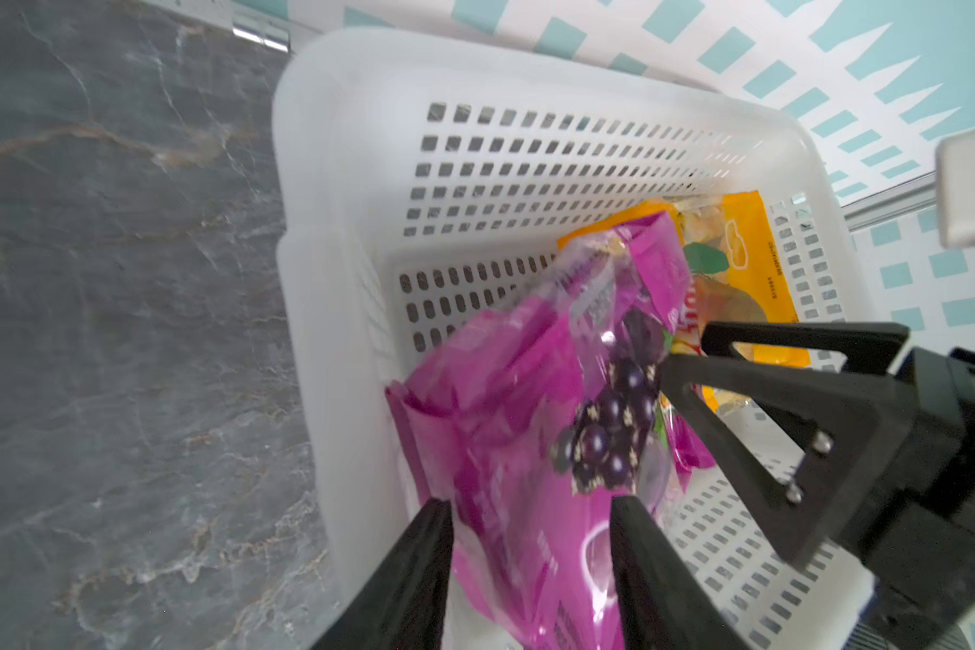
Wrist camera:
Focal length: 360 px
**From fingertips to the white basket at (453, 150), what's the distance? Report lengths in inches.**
Around 5.4 in, I'd say.

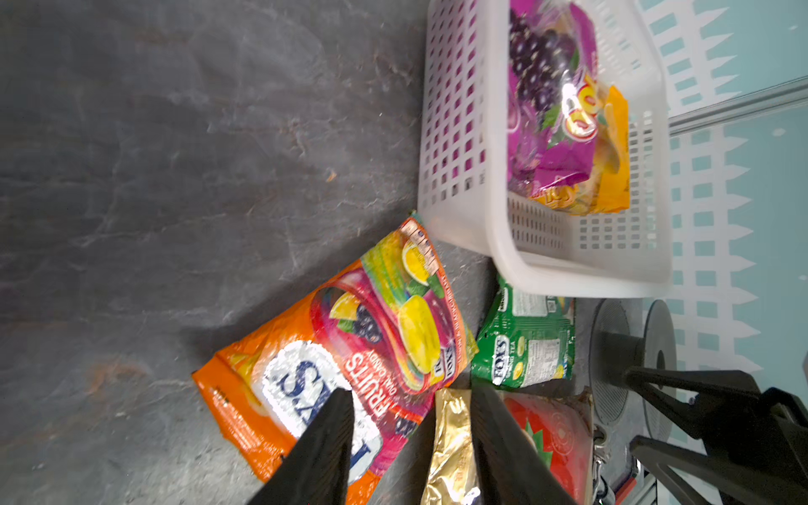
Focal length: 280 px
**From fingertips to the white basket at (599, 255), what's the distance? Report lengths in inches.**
Around 14.7 in, I'd say.

